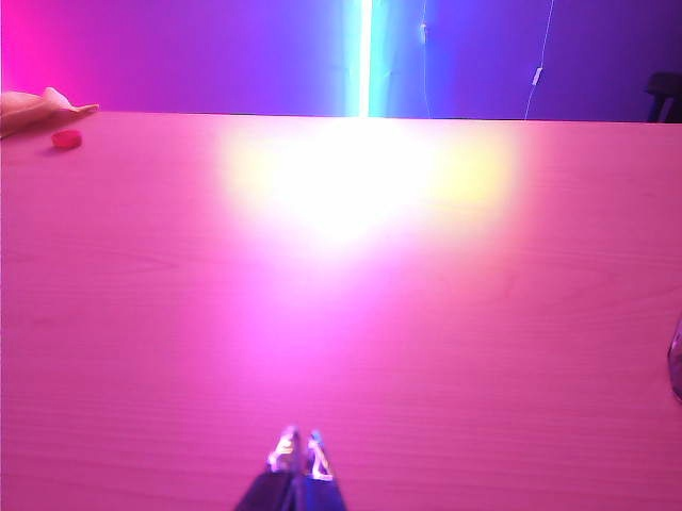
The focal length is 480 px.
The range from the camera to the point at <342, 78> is 180 centimetres.
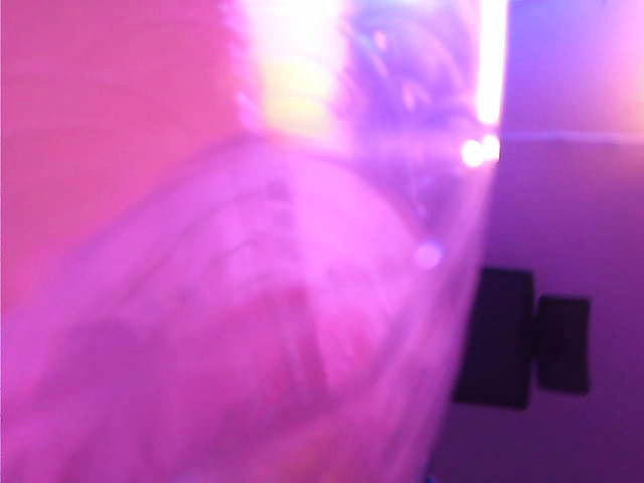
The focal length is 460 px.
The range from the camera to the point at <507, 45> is 146 centimetres.
